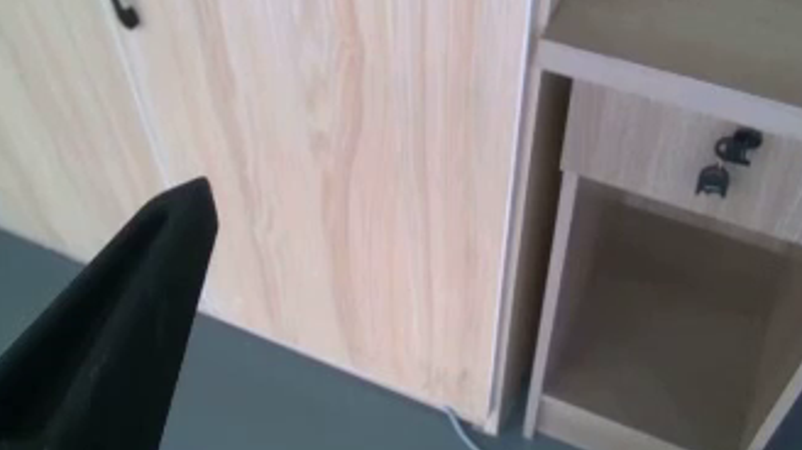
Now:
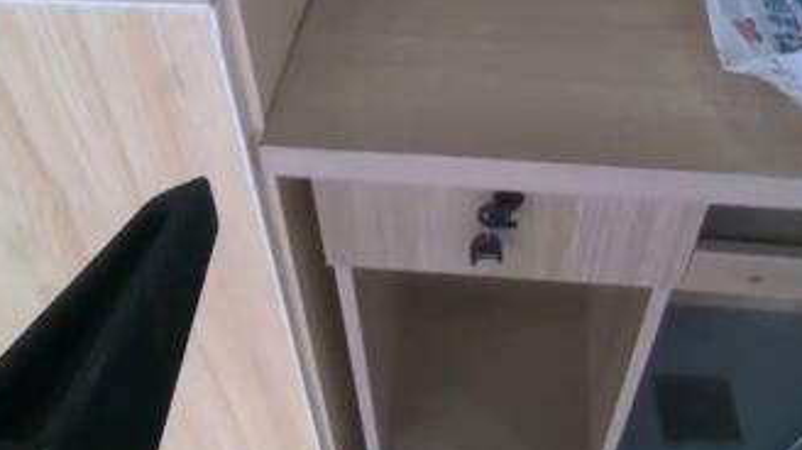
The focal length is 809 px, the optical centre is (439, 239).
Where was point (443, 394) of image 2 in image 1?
[612, 348]
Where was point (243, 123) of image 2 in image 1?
[532, 14]
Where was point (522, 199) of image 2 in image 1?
[760, 140]
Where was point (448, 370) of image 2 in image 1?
[622, 328]
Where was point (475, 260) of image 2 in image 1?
[699, 191]
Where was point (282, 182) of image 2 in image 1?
[546, 77]
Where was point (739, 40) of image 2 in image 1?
out of view
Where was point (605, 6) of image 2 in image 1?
out of view
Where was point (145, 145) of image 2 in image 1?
[444, 19]
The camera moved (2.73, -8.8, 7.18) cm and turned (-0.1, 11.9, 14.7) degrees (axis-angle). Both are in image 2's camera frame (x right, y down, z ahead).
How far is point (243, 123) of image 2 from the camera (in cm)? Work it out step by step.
Same point in image 1: (532, 14)
Lens distortion: small
Corrected for the turn = (532, 14) rotated by (0.1, -11.9, -14.7) degrees = (304, 17)
Shift in y = 17 - 123 = -106 px
Pixels from centre = 17 - 239 = -222 px
Depth = (focal length · move down - pixels from centre · move ahead) / shift = (809 · (-8.8) - (-222) · 7.18) / (-106) = (-7119.2 - (-1593.96)) / (-106) = -5525.24 / (-106) = 52.1 cm
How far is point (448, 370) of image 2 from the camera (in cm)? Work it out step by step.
Same point in image 1: (622, 328)
Lens distortion: small
Corrected for the turn = (622, 328) rotated by (0.1, -11.9, -14.7) degrees = (469, 297)
Shift in y = 297 - 370 = -73 px
Pixels from centre = 297 - 239 = 58 px
Depth = (focal length · move down - pixels from centre · move ahead) / shift = (809 · (-8.8) - 58 · 7.18) / (-73) = (-7119.2 - 416.44) / (-73) = -7535.64 / (-73) = 103.2 cm
